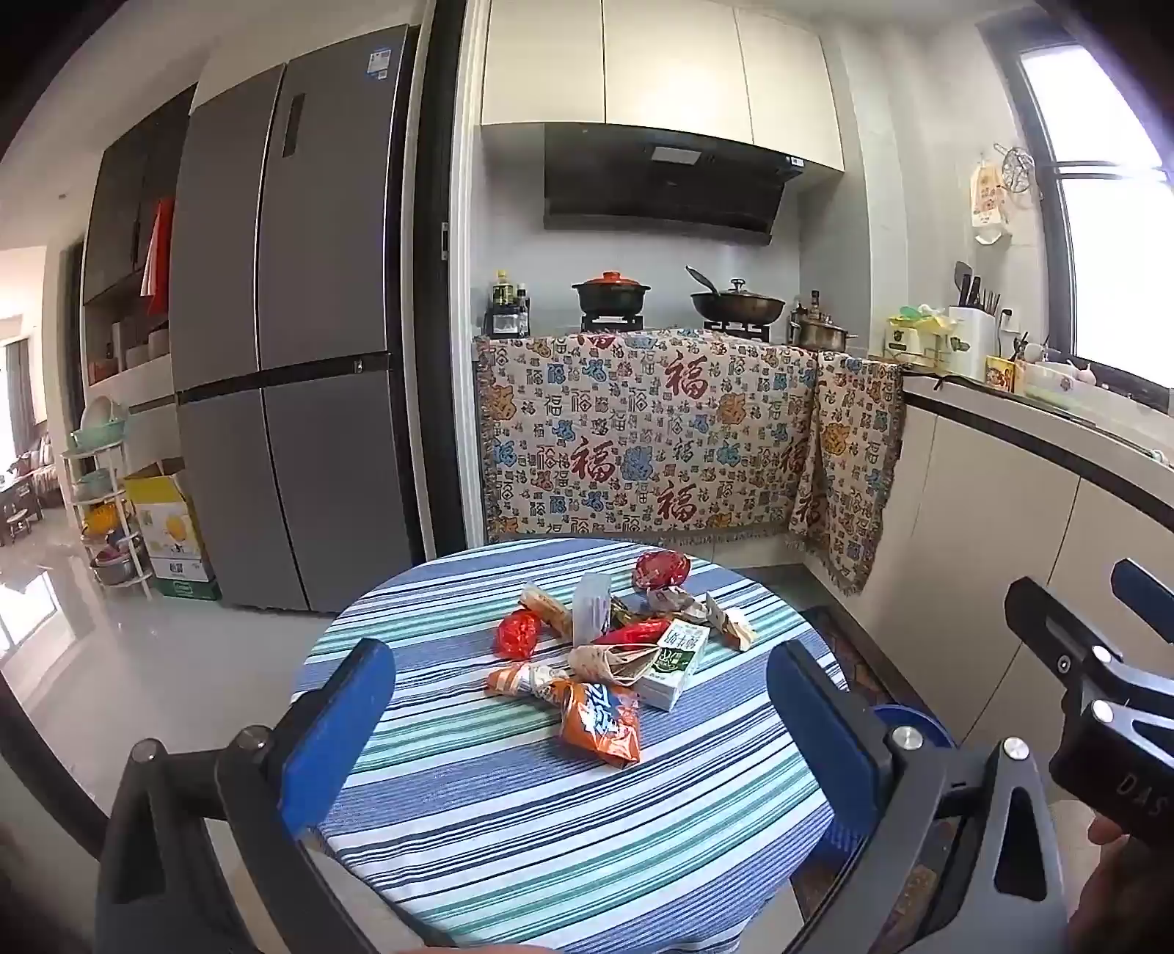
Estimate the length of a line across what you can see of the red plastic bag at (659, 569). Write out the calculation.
Physical size ≈ 9.1 cm
Edges: (632, 573), (690, 565)
Apparent size = sqrt((690 - 632)^2 + (573 - 565)^2) = 59 px
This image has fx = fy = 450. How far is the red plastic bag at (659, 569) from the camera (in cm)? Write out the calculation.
Distance from the camera = focal length * physical size / apparent size = 450 * 9.1 / 59 = 69.4 cm
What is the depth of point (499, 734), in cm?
40.5
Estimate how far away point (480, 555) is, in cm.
75.9
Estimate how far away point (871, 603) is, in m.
1.037
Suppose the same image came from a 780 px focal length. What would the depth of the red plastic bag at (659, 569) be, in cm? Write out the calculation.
Distance from the camera = focal length * physical size / apparent size = 780 * 9.1 / 59 = 120.3 cm
